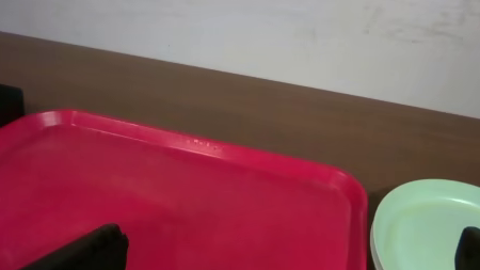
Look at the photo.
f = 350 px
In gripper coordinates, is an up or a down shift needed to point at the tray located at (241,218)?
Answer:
Down.
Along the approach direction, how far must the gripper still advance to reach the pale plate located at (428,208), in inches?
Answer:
Approx. 8.4 inches.
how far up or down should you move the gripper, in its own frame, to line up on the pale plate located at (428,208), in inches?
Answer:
Down 6.4 inches.
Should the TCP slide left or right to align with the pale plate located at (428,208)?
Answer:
Right.
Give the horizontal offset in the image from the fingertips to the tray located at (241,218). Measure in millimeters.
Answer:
Left 47 millimeters.
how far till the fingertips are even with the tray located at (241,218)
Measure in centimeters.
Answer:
Approx. 18.9 centimeters.
